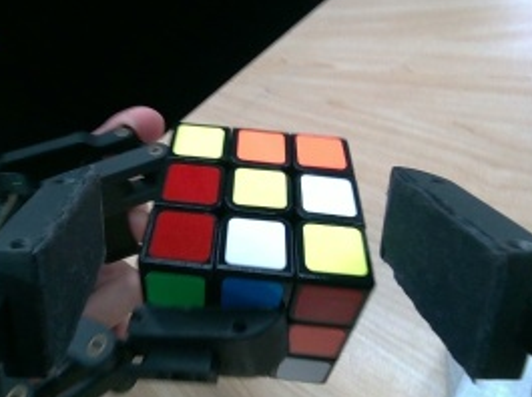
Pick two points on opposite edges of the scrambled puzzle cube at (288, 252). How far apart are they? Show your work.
Actual size ~ 5.4 cm
Edges: (151, 214), (371, 275)
Size in pixels = sqrt((371 - 151)**2 + (275 - 214)**2) = 228 px
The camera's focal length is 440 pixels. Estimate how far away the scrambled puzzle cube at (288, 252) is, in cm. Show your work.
Distance from the camera = focal length * actual size / size in pixels = 440 * 5.4 / 228 = 10.4 cm
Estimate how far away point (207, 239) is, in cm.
10.4
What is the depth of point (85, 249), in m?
0.080
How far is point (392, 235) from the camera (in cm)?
9.7
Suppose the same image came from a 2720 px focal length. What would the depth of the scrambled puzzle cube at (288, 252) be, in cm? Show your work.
Distance from the camera = focal length * actual size / size in pixels = 2720 * 5.4 / 228 = 64.4 cm
